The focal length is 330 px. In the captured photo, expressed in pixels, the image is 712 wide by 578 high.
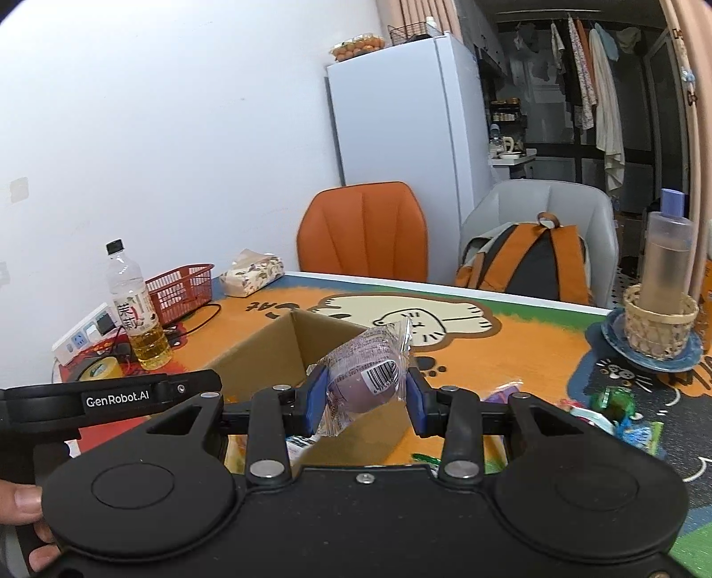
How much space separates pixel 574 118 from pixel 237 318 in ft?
9.294

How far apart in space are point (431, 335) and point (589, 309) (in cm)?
28.1

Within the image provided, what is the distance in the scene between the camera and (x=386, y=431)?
0.868 feet

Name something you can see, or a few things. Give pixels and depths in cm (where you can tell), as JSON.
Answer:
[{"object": "clear wrapper", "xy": [367, 374]}, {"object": "bottle", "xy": [663, 303]}, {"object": "box", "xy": [285, 356], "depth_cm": 37.5}]

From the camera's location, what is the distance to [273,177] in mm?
1089

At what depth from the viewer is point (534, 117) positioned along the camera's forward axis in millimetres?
2596

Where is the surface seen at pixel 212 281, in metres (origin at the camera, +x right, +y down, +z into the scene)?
(-0.435, -0.033, 0.882)

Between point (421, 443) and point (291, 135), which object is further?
point (291, 135)

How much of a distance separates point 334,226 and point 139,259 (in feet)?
2.337

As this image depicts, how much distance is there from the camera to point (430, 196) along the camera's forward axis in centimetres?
118.2

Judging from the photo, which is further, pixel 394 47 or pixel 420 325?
pixel 394 47

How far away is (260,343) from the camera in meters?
0.343

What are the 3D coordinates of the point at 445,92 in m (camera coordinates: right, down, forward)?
(0.282, -0.706, 0.989)

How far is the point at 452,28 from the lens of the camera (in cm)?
118.6

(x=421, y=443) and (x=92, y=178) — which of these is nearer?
(x=421, y=443)

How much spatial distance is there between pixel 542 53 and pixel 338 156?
2.180m

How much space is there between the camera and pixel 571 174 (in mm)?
2595

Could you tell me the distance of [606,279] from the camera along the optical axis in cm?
63.9
